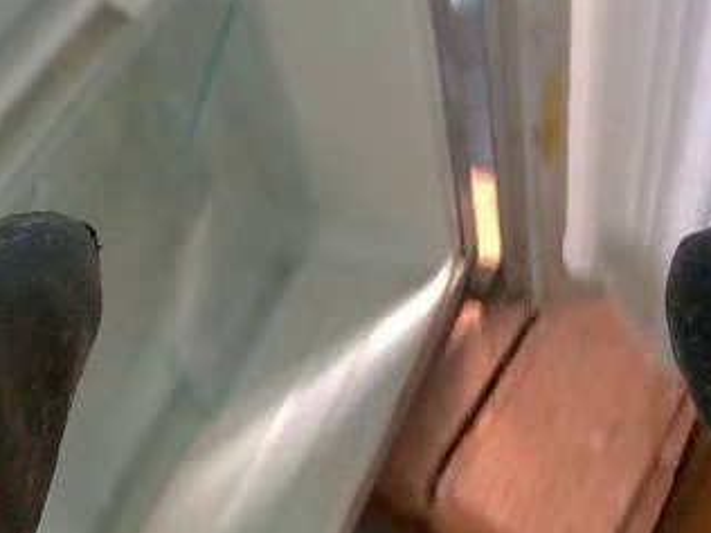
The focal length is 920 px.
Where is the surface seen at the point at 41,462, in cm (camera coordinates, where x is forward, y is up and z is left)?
(8.5, -1.8, 2.9)

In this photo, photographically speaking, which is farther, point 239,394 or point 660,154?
point 239,394

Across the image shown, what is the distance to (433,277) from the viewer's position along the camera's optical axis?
52.9 cm

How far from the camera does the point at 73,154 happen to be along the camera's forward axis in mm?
328

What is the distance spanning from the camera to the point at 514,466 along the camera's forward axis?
1.732 ft

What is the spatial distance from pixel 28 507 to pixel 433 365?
0.47 m

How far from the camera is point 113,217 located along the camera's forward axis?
1.196 feet

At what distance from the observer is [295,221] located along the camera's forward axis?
1.717 ft

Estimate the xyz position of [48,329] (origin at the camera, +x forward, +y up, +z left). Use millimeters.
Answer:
(84, -6, 29)

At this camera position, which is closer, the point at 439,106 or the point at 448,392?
the point at 439,106

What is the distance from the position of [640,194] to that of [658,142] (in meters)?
0.04

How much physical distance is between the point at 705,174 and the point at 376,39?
6.20 inches

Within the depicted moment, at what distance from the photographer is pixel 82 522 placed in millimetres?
420

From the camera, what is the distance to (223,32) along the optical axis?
39.0 centimetres

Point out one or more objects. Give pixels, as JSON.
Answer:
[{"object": "glass-fronted crisper", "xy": [163, 185]}]

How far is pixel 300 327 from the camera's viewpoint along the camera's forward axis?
519 mm

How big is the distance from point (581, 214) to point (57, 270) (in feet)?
1.19

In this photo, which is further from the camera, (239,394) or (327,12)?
(239,394)
